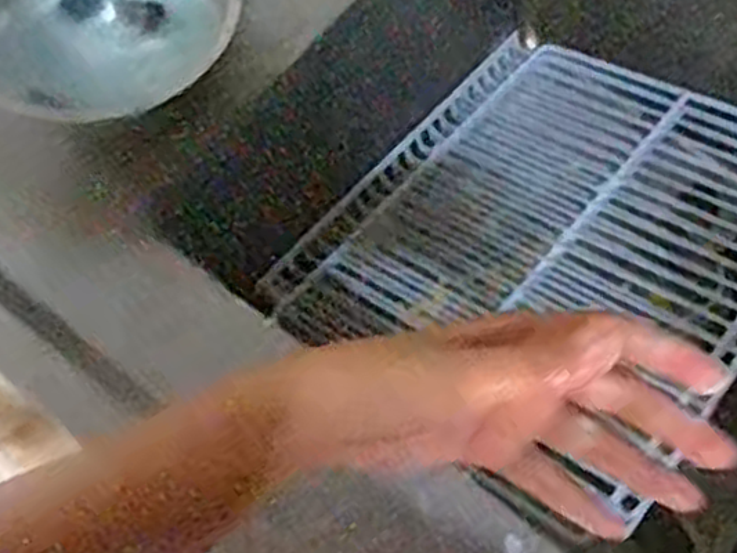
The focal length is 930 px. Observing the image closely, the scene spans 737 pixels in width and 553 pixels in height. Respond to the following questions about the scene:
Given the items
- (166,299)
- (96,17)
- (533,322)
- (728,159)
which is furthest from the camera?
(728,159)

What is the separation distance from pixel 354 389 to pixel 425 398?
26 millimetres

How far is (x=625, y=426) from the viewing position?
35.2 cm

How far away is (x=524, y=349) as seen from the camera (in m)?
0.34

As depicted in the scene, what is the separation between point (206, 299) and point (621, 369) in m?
0.42

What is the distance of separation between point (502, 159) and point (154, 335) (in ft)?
1.17

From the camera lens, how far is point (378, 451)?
351mm

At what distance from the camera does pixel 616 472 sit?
0.36m

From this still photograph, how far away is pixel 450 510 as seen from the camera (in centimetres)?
50.7

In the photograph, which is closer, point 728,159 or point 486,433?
point 486,433

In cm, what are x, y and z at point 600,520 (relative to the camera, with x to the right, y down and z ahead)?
(9.3, 9.8, 36.5)

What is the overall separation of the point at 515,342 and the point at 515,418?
0.04 m

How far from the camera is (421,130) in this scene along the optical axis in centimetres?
89.6

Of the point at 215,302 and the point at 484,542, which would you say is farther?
the point at 215,302

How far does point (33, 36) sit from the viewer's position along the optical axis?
0.62 m

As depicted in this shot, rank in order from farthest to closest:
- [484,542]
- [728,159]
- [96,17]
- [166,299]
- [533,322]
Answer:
[728,159]
[166,299]
[96,17]
[484,542]
[533,322]

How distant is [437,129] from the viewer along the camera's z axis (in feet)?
3.00

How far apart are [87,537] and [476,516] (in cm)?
25.5

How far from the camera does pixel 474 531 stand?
506 mm

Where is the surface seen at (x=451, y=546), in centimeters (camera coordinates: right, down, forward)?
(4.5, 14.7, 50.3)

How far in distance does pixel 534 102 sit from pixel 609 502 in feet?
1.86

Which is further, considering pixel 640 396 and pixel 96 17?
pixel 96 17

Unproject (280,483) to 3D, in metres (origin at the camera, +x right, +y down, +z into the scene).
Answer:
(-0.031, 0.074, 0.336)
